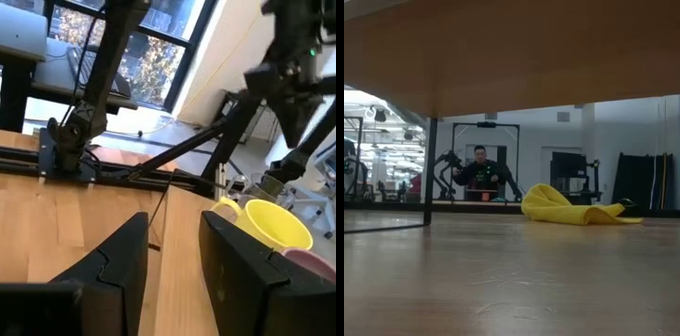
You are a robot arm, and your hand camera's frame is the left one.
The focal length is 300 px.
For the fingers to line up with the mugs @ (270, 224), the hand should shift 0.150 metres to the right.
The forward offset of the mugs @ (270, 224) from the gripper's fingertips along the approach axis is 0.249 metres.
